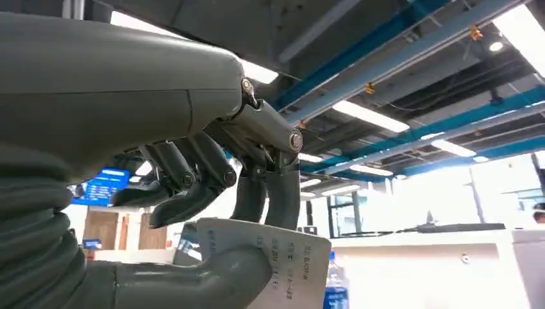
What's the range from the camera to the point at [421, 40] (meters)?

2.367 m

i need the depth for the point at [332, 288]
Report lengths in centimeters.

46.6 cm

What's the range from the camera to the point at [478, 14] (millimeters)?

2043 mm

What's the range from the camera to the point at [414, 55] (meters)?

2.402 m

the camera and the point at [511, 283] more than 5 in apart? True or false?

true

